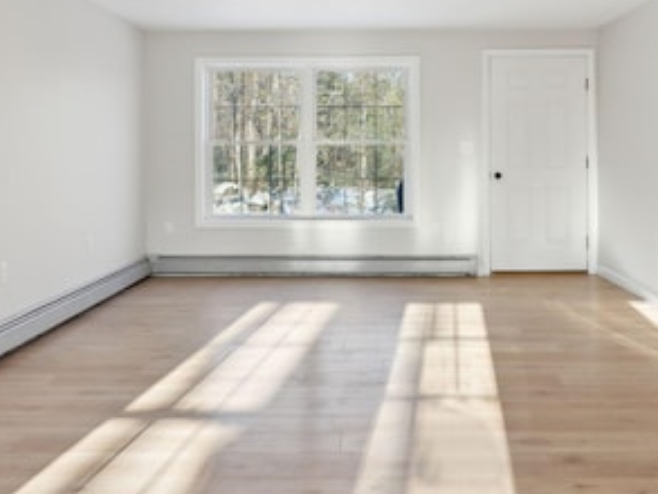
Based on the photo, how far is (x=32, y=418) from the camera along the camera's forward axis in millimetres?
3228

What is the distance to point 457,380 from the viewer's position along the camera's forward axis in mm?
3599

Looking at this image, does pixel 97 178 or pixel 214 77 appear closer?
pixel 97 178

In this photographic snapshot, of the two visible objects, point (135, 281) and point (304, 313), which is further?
point (135, 281)

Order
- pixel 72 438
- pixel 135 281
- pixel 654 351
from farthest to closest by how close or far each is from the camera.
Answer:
pixel 135 281 > pixel 654 351 > pixel 72 438

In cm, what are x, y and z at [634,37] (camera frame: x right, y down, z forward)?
(246, -169, 530)

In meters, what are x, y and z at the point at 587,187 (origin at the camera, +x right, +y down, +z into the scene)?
(2.42, -0.57, 6.34)

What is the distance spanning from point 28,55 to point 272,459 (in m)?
2.98

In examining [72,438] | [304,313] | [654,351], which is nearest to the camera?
[72,438]

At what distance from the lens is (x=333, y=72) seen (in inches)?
253

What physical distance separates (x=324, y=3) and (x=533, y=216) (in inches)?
110

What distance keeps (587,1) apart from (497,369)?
9.84ft

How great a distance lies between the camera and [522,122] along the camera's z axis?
20.6 feet

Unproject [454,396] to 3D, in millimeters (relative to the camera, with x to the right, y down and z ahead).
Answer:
(602, 692, 3367)

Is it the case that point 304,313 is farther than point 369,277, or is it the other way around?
point 369,277

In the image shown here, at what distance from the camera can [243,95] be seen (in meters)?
6.53

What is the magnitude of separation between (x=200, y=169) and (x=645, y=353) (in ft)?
13.7

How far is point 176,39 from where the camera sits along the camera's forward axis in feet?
20.9

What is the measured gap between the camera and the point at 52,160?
4683mm

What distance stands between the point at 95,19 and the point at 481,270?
3.94 meters

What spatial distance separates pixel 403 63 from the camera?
6.29m

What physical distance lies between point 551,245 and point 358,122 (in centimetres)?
214

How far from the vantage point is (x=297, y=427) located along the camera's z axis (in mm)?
3045
